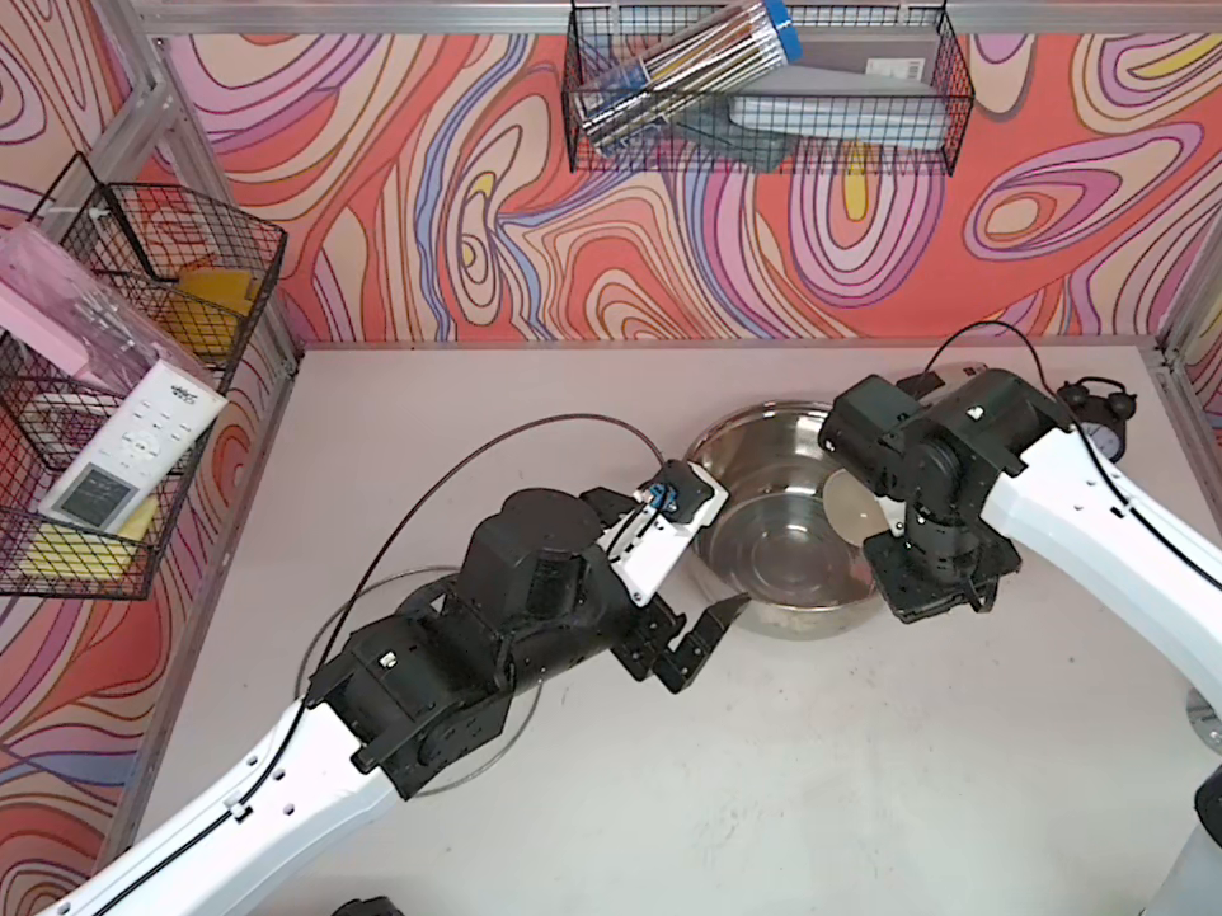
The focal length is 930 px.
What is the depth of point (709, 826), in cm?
84.6
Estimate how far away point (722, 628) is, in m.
0.600
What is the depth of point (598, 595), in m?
0.588
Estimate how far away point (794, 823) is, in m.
0.848
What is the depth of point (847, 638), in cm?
94.6
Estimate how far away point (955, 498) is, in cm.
56.3
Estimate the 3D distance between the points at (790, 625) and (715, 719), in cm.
12.1
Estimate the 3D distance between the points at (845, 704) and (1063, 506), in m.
0.469
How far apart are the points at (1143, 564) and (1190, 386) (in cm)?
88.1
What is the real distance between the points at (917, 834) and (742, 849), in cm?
16.3
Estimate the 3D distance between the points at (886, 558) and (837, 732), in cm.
28.0
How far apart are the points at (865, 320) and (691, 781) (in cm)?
64.8
